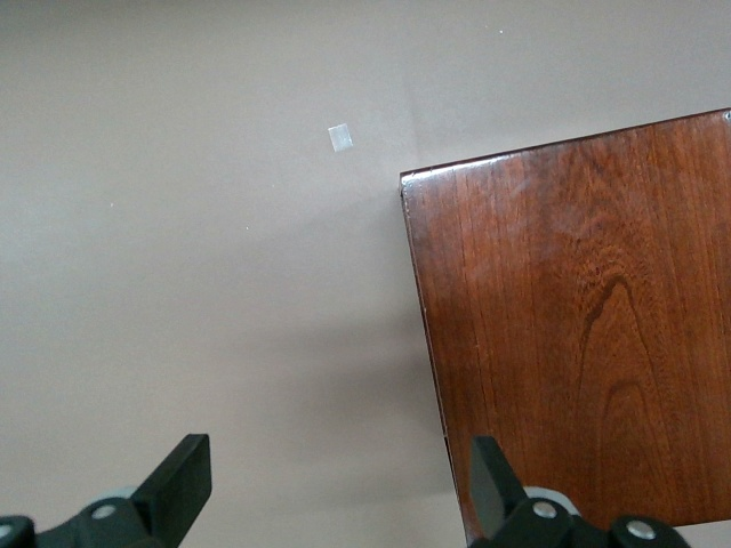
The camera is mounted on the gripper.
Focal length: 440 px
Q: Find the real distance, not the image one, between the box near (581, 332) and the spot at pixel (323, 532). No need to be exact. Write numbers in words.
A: Forty-eight centimetres
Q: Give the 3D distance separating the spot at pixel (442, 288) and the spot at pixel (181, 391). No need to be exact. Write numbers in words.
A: Forty-three centimetres
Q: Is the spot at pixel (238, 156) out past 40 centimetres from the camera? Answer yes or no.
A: Yes
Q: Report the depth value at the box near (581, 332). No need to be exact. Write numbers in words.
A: Thirty-six centimetres
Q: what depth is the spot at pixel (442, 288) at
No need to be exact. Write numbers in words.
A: Thirty-six centimetres
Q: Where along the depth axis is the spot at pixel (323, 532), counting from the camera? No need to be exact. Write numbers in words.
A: Sixty-three centimetres
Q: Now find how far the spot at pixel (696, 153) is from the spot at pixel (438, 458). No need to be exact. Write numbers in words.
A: Forty-six centimetres
